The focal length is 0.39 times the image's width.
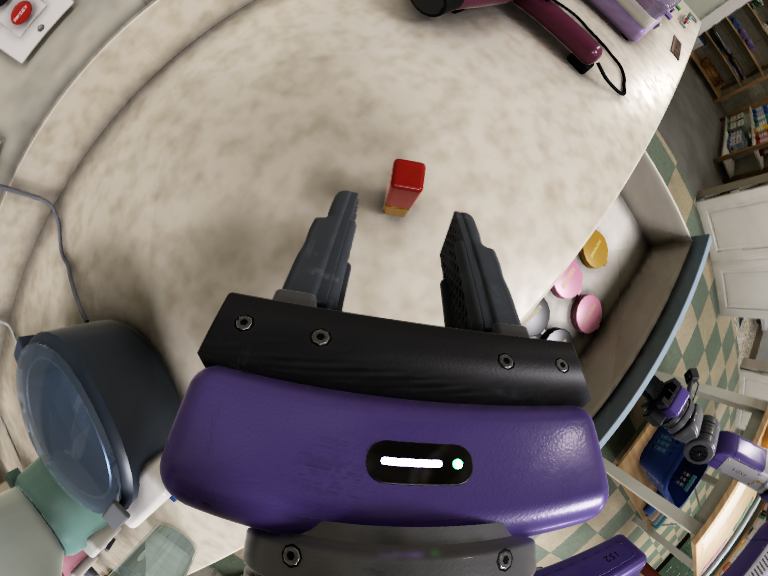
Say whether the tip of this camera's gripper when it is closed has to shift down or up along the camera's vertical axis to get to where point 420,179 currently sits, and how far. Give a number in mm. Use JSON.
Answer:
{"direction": "up", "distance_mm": 34}

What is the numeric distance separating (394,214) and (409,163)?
2.70 inches

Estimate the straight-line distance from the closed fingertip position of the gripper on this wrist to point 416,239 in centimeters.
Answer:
10.0

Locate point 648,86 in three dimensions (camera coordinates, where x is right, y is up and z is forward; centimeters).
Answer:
(44.8, 34.2, 27.8)

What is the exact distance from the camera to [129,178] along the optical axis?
0.225m

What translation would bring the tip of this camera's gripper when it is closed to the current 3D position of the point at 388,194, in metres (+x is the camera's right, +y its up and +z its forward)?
(-0.006, 0.030, 0.042)

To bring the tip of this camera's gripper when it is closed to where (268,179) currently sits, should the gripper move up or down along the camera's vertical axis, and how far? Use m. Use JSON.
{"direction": "up", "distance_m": 0.063}

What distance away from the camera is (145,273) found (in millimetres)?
229

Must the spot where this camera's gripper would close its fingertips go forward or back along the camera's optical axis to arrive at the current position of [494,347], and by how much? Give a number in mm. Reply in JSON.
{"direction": "back", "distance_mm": 82}

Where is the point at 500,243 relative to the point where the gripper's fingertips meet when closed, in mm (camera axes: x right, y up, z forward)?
(96, 8, 104)

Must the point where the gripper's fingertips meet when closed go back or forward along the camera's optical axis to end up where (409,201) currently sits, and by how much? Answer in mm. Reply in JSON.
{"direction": "forward", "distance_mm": 47}

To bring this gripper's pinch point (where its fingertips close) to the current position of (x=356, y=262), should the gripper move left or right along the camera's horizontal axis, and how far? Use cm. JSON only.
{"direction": "left", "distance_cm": 3.2}

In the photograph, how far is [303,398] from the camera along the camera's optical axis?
0.051 metres

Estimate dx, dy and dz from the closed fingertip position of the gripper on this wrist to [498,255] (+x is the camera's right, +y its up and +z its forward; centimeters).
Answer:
(9.4, -0.3, 10.4)

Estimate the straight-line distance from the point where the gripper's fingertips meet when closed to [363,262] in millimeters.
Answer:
99

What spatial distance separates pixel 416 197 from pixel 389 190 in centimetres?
1.8

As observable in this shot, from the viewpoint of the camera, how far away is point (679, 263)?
1.206 feet

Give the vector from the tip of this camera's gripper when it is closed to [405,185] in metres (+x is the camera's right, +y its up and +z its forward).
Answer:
(0.004, 0.029, 0.023)

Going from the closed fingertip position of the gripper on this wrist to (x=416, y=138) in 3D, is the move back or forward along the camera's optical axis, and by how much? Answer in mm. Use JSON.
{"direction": "forward", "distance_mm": 98}

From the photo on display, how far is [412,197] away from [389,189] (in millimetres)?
16
